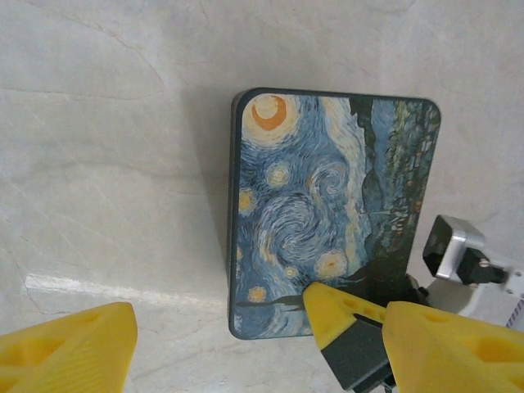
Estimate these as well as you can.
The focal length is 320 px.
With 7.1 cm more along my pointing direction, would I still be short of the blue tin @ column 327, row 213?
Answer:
yes
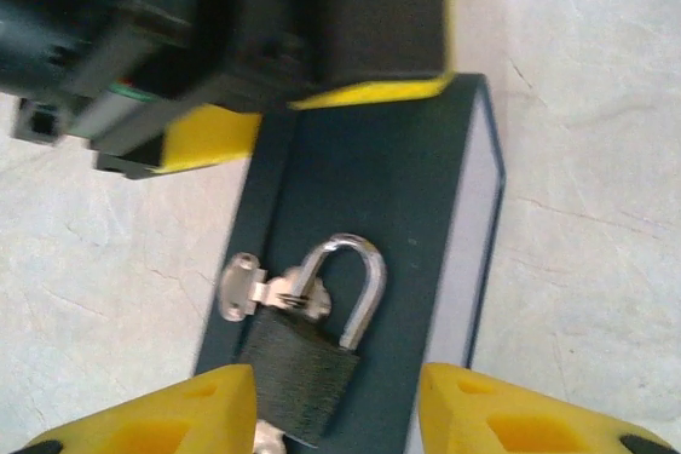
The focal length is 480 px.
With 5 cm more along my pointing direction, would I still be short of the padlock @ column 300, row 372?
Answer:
no
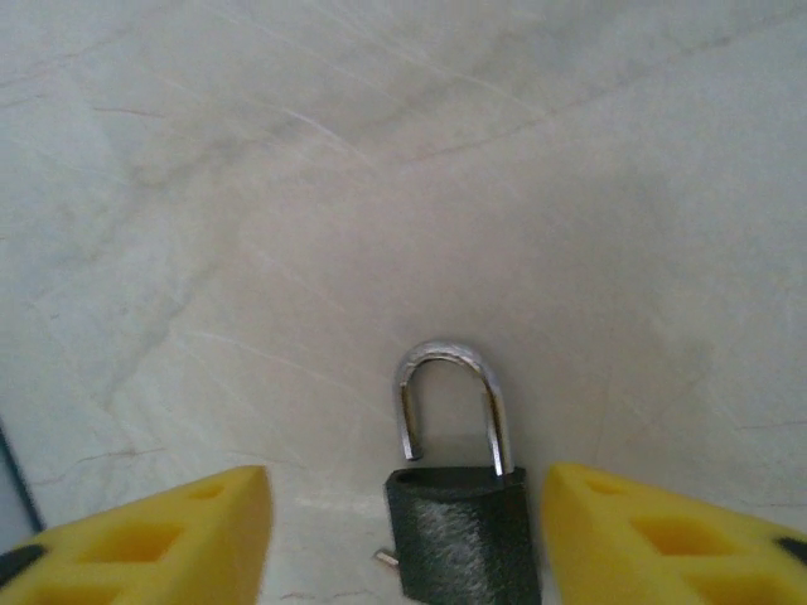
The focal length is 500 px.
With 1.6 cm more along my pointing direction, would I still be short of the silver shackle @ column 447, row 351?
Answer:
yes
